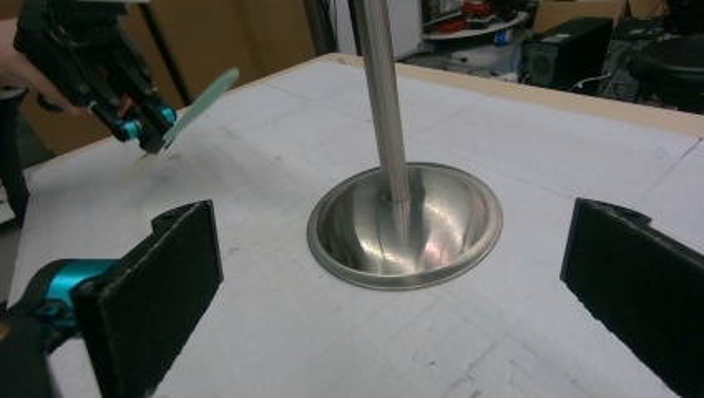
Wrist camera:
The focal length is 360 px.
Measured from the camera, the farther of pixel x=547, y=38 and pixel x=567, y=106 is pixel x=547, y=38.
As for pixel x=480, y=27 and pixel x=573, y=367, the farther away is pixel x=480, y=27.
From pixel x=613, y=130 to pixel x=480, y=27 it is 274 cm.
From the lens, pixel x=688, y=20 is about 181 cm away.
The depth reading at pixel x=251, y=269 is 26 cm.
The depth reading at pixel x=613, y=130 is 32 cm.
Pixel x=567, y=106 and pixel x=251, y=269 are 36 cm apart.
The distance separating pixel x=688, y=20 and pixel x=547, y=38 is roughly 99 cm.
